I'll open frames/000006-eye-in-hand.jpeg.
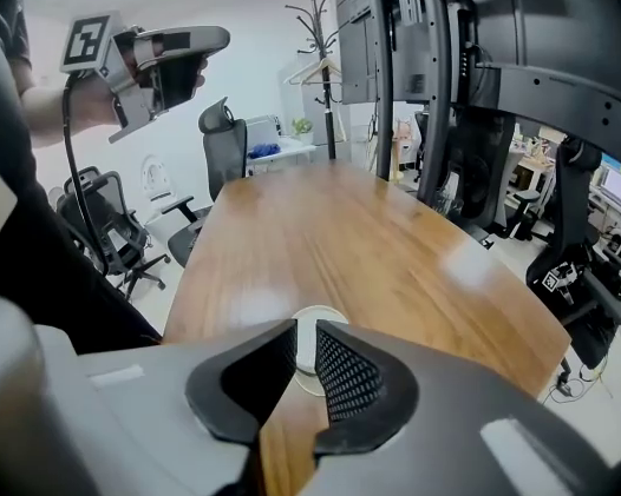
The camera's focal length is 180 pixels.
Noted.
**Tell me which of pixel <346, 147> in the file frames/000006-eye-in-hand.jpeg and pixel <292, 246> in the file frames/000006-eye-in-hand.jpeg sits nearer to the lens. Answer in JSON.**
{"value": "pixel <292, 246> in the file frames/000006-eye-in-hand.jpeg"}

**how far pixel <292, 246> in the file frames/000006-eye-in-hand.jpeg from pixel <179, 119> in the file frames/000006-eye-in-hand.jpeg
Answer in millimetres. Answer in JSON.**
{"value_mm": 2347}

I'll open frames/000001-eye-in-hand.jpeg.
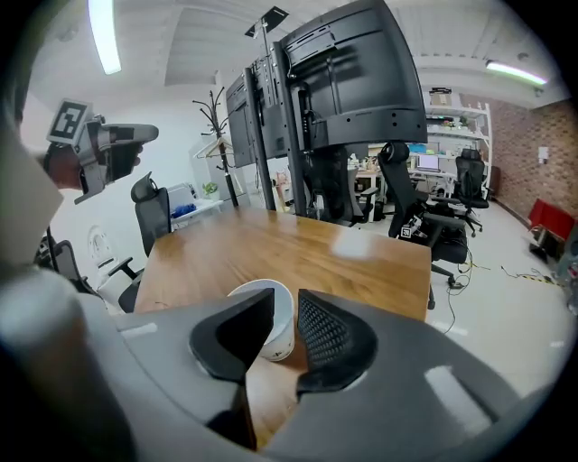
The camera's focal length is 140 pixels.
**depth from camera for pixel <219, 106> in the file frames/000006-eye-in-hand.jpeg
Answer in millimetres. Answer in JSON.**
{"value_mm": 701}

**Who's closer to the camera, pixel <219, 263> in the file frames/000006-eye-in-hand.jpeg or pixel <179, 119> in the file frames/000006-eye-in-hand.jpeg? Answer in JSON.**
{"value": "pixel <219, 263> in the file frames/000006-eye-in-hand.jpeg"}

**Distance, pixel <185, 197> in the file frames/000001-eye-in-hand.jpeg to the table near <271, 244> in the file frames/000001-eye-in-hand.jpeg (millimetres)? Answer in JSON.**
{"value_mm": 1124}

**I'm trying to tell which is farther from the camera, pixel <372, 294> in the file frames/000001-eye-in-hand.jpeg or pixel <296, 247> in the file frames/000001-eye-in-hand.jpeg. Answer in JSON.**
{"value": "pixel <296, 247> in the file frames/000001-eye-in-hand.jpeg"}

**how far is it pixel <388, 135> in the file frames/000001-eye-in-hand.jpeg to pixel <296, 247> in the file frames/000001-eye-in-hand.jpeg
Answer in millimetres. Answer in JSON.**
{"value_mm": 433}

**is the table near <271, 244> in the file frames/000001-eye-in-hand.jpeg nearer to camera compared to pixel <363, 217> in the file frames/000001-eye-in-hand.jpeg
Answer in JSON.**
{"value": true}

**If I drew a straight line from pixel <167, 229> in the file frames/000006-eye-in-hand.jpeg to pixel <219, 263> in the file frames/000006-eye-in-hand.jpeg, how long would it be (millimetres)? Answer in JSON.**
{"value_mm": 1747}

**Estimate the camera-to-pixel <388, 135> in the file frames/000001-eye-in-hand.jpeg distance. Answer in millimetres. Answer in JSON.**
{"value_mm": 310}

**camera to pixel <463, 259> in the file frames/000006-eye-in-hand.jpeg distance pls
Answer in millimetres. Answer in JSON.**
{"value_mm": 254}

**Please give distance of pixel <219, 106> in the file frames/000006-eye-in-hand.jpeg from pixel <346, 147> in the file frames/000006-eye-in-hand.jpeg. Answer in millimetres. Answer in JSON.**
{"value_mm": 1342}

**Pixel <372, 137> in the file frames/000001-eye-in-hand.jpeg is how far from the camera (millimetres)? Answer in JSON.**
{"value_mm": 343}

